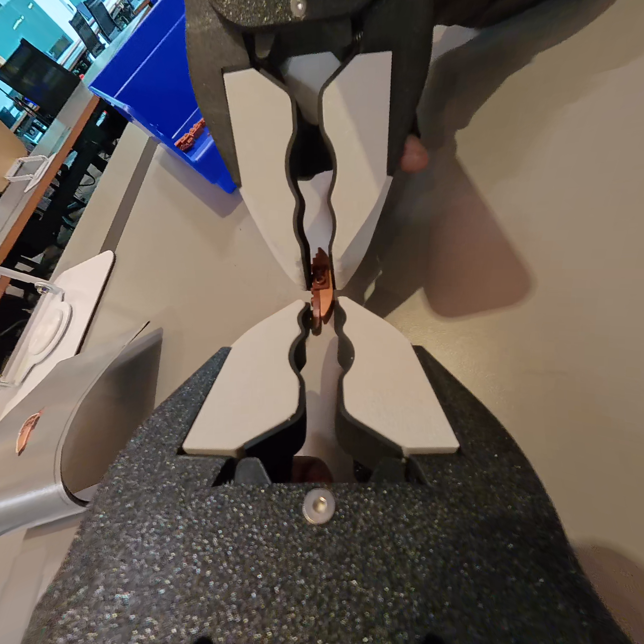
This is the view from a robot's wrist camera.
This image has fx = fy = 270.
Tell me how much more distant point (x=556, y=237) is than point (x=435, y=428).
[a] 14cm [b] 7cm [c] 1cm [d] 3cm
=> b
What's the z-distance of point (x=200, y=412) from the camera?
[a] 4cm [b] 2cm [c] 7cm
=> c
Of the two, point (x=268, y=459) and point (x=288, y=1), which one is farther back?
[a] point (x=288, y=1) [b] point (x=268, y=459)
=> a
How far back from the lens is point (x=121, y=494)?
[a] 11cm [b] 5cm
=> b
